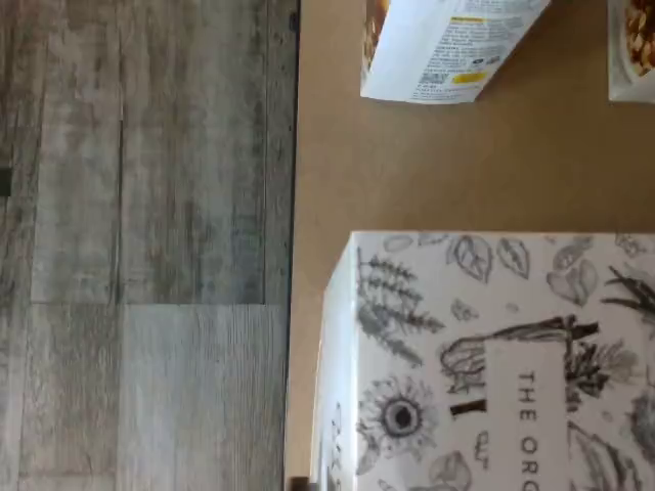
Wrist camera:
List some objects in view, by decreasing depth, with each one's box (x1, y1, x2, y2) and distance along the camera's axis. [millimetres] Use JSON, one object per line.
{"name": "white food box", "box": [360, 0, 550, 104], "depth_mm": 253}
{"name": "white food box", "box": [311, 232, 655, 491], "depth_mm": 115}

